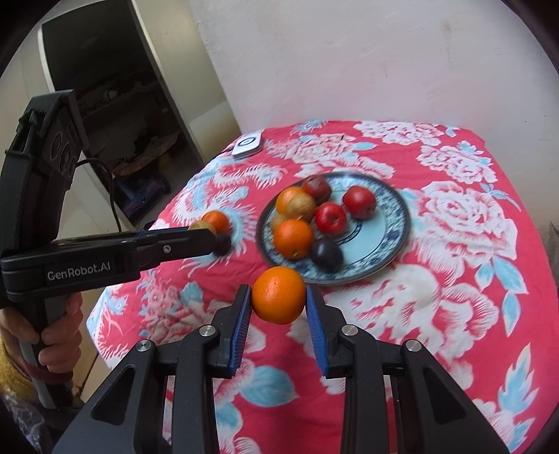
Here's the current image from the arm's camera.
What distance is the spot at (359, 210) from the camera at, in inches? That's 7.2 inches.
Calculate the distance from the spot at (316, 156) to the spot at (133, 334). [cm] Close to 35.2 centimeters.
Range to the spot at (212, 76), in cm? Somewhere near 127.2 centimeters.
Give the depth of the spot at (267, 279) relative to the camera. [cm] About 11.4 centimeters from the camera.
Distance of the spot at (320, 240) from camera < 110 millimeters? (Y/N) N.
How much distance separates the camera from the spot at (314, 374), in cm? The spot at (314, 374) sits about 11.9 centimeters away.
